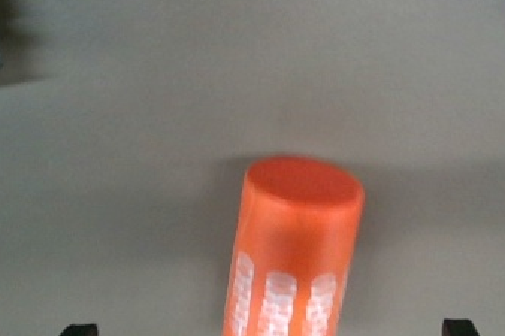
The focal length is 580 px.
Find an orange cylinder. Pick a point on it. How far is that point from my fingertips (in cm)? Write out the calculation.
Where the fingertips would meet: at (274, 334), depth ≈ 16.4 cm
Orange cylinder: at (301, 205), depth ≈ 20.5 cm
Ahead = object depth − fingertip depth = 20.5 − 16.4 = 4.1 cm
Right of the fingertips ≈ 0.7 cm
Down from the fingertips ≈ -3.1 cm
Distance = √(ahead² + right² + down²) = √(4.1² + 0.7² + (-3.1)²) = 5.2 cm
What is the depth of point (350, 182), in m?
0.232
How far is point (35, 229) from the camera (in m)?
0.253
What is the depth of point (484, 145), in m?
0.242
